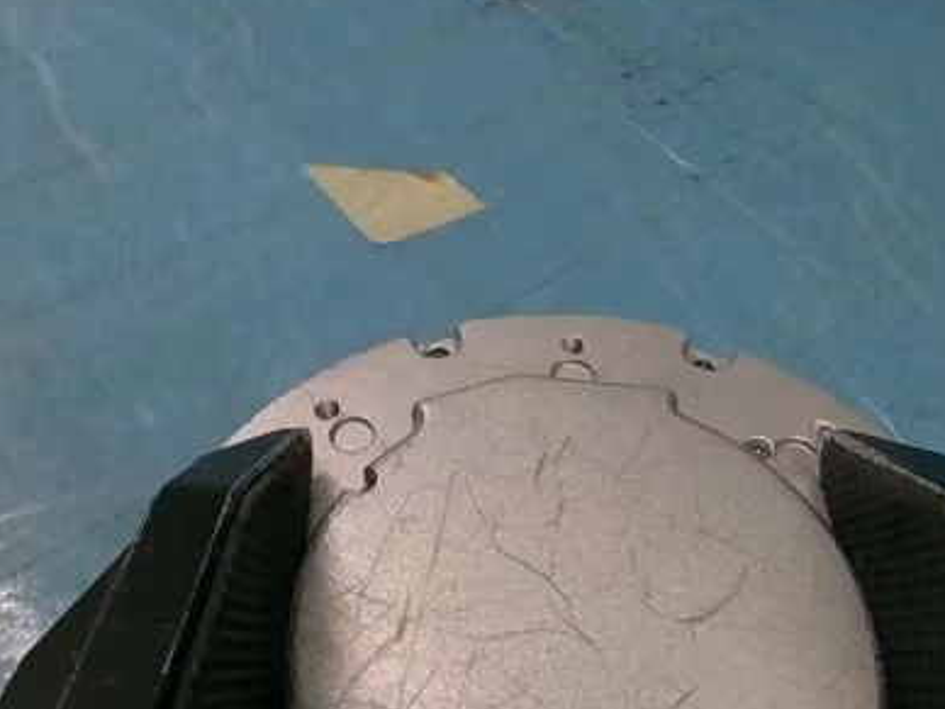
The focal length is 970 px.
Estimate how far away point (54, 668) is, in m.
0.066
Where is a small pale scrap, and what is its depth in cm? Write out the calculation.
Position in the image: (393, 205)
Edges: (335, 202), (478, 211)
Apparent size = sqrt((478 - 335)**2 + (211 - 202)**2) = 143 px
Actual size ~ 2.7 cm
Depth = focal length * actual size / apparent size = 970 * 2.7 / 143 = 18.3 cm
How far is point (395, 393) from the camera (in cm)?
11.0
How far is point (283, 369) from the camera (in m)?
0.153
